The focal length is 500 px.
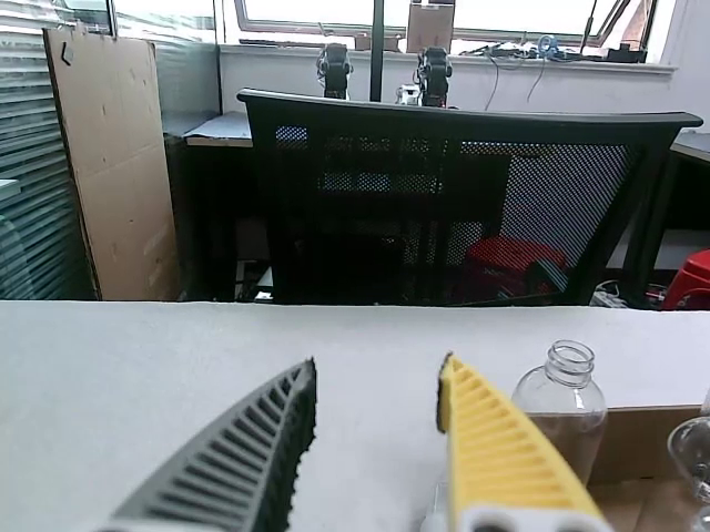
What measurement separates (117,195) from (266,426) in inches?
43.42

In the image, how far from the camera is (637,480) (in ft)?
0.959

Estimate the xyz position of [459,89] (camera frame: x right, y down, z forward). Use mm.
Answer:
(403, -695, 1966)

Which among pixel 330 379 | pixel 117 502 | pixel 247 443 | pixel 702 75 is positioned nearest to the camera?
pixel 247 443

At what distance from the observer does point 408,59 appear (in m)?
1.906

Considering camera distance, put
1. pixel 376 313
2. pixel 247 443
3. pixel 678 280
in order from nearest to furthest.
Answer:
pixel 247 443, pixel 376 313, pixel 678 280

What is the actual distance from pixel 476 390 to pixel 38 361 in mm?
384

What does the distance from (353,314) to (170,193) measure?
41.44 inches

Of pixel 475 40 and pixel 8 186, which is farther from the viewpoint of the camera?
pixel 475 40

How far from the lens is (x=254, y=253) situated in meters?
1.913

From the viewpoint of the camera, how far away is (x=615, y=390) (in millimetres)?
379

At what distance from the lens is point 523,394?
227 millimetres

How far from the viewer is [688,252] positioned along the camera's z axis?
208.9cm

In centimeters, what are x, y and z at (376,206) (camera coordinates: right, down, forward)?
(2.3, -7.0, 58.9)

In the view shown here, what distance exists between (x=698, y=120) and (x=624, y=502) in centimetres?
38.5

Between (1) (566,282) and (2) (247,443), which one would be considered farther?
(1) (566,282)

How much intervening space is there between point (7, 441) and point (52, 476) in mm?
49

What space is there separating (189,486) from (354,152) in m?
0.482

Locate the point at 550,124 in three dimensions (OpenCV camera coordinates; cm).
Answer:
(18.4, -13.5, 47.7)

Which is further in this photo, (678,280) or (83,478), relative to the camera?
(678,280)

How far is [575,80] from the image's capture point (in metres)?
1.959

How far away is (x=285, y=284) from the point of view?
0.698m

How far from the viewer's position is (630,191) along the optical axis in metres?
0.565
